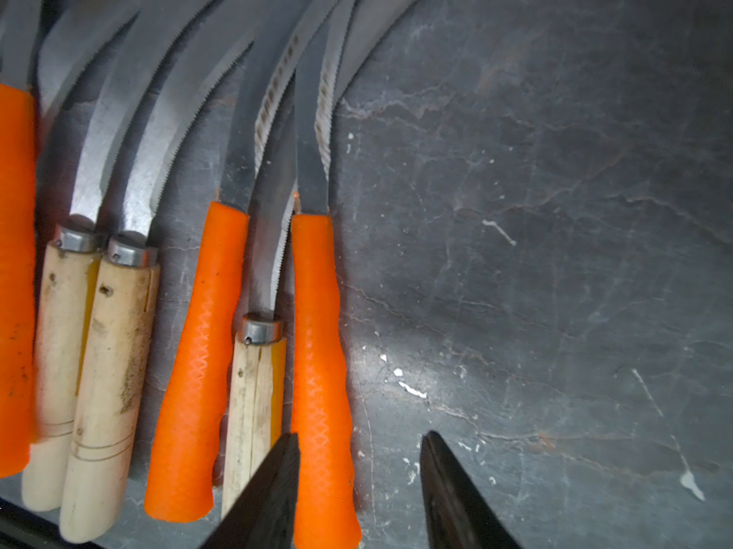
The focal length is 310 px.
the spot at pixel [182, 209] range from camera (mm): 132
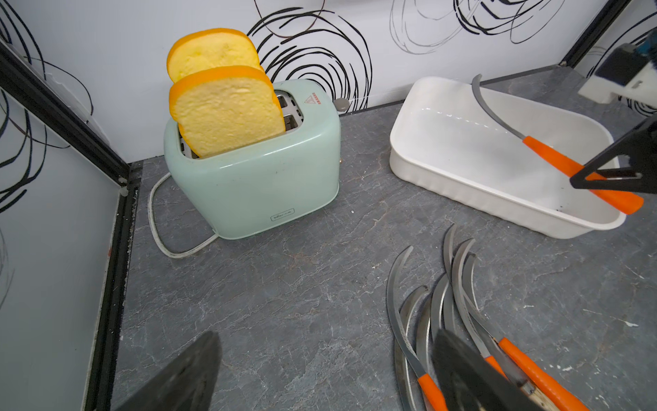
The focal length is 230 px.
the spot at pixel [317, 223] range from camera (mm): 406
